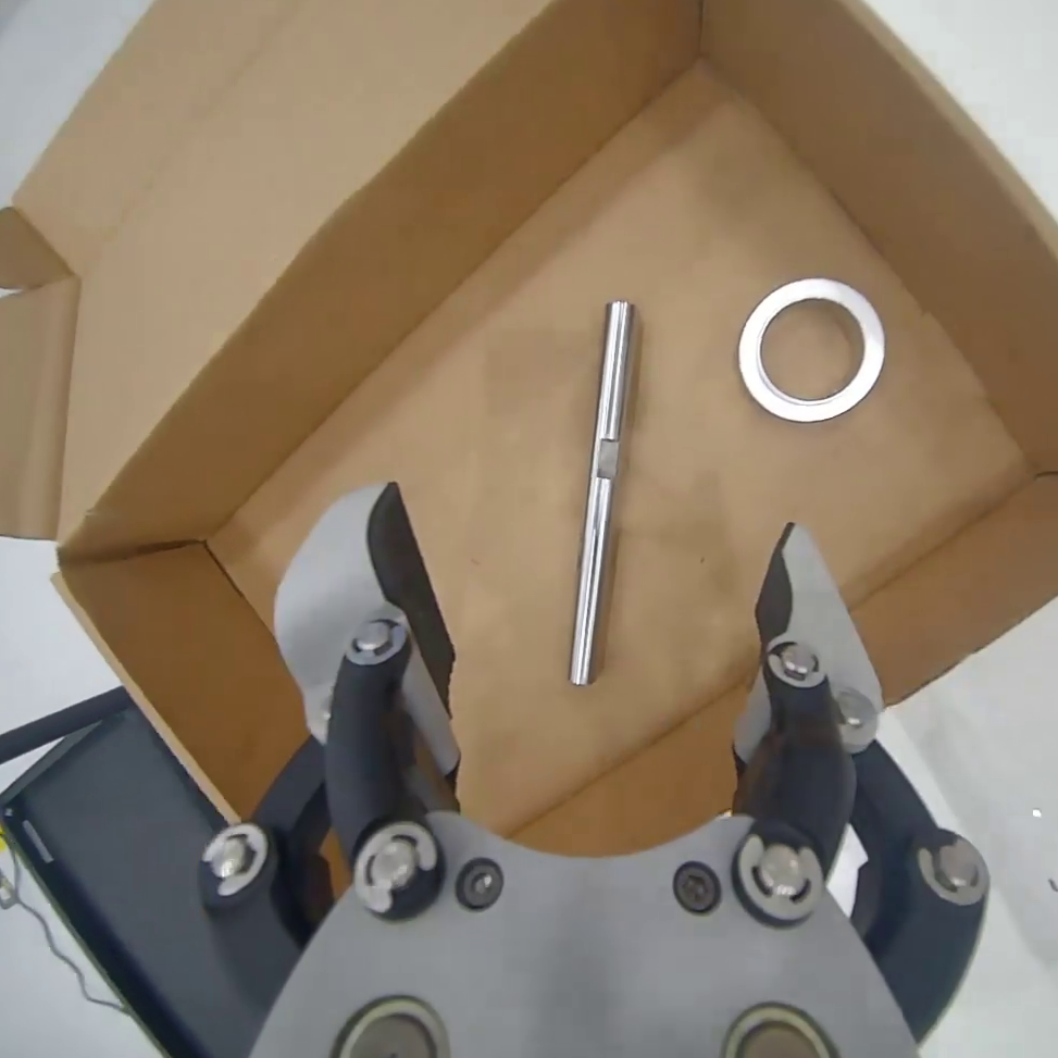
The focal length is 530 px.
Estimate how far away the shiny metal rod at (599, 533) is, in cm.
21.1
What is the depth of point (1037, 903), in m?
0.203
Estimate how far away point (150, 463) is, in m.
0.185
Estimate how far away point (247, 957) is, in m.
0.061
